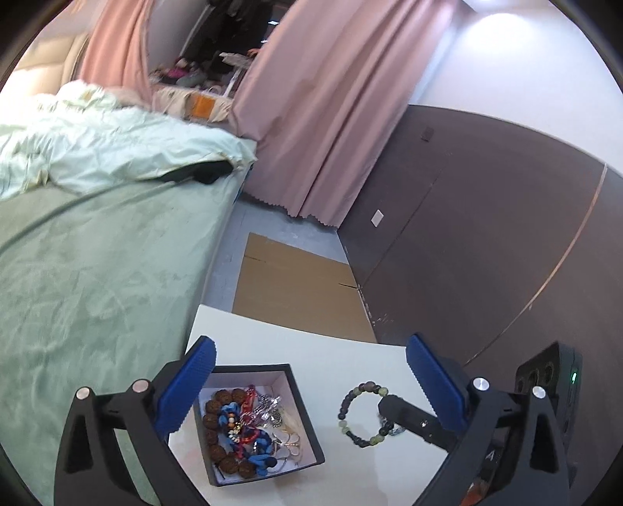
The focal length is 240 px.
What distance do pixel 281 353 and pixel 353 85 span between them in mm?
1554

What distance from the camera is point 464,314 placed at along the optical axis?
721mm

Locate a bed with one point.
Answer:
[97,253]

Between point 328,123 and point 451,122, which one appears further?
point 328,123

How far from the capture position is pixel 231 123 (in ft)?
3.855

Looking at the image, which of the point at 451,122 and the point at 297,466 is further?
the point at 451,122

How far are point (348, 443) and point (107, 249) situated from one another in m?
0.472

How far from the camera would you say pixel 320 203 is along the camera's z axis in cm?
173.5

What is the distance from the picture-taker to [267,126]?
4.359ft

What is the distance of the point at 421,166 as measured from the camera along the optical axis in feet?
3.772

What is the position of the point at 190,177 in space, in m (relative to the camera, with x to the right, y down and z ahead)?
(-0.354, -0.261, 0.603)

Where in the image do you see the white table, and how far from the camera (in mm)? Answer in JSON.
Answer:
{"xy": [350, 350], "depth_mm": 386}

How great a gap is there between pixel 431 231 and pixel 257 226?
3.385 ft

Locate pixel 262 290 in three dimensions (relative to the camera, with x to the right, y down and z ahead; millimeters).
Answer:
(-224, 111, 1068)

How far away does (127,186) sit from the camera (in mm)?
435

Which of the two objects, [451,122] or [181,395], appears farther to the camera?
[451,122]

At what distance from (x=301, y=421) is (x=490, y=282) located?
30.30 inches

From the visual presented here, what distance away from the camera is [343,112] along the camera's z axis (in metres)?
1.287

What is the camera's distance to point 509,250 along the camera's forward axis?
0.603m
